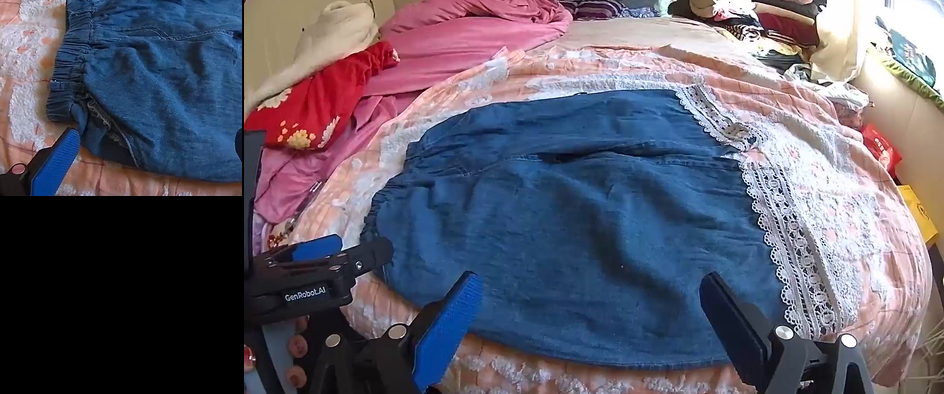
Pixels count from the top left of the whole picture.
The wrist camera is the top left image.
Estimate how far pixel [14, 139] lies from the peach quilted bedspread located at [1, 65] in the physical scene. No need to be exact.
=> about 10 cm
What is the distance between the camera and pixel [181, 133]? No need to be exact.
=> about 16 cm
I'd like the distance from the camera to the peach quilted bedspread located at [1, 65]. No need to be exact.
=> about 22 cm
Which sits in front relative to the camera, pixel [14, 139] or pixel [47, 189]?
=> pixel [47, 189]
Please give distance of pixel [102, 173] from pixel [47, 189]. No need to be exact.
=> about 10 cm
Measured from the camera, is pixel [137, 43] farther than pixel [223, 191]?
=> yes
